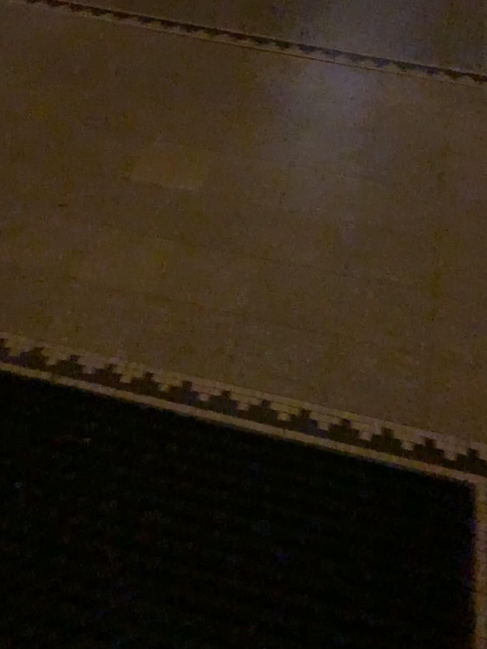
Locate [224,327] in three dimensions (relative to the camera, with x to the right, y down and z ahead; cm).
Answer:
(-4, 1, 181)

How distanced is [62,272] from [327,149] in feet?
2.85

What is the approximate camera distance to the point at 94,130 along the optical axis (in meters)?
2.29

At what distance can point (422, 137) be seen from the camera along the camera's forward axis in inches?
95.2

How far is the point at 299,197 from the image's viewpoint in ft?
7.10

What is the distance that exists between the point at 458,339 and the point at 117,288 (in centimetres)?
75

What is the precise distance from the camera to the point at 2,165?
2.14 m

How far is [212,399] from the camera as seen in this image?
5.46 ft

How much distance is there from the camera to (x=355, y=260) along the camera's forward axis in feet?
6.58

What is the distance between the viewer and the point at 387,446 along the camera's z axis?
162cm

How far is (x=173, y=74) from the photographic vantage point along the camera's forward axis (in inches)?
100

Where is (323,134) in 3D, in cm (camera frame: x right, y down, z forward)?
(23, -54, 239)

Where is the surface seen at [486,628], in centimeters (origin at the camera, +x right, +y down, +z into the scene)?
(39, 49, 139)

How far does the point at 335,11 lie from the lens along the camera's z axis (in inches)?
116
